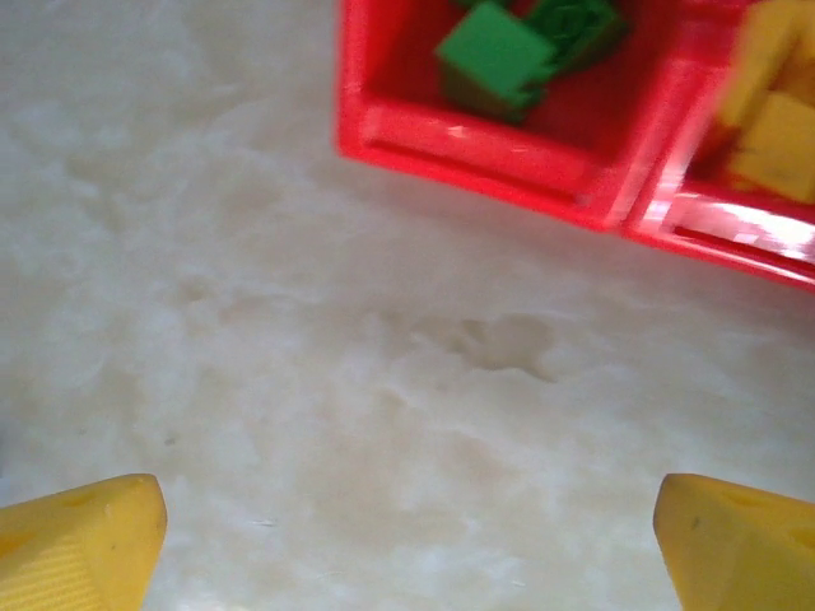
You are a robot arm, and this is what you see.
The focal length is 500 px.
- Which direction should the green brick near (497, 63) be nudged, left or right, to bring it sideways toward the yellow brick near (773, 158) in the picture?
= right
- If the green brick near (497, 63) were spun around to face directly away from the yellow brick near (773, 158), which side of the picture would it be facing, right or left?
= left
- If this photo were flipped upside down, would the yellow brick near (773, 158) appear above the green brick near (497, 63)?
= yes
